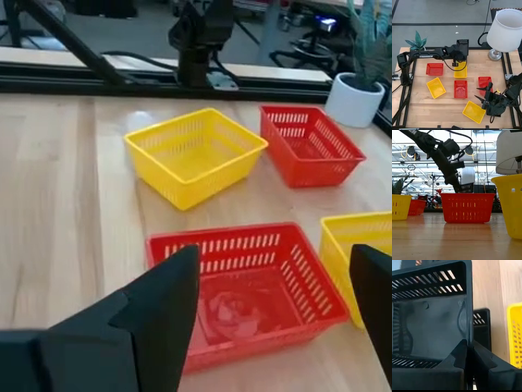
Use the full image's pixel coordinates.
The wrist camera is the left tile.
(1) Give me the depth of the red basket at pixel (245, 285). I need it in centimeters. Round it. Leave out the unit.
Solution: 35
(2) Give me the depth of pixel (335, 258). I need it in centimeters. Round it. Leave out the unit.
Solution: 34
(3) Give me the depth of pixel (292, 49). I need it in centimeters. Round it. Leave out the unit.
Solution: 325
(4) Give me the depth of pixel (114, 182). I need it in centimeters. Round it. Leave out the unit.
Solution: 45
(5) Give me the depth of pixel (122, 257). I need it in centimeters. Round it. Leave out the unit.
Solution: 37
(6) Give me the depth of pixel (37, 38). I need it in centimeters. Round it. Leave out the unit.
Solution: 231
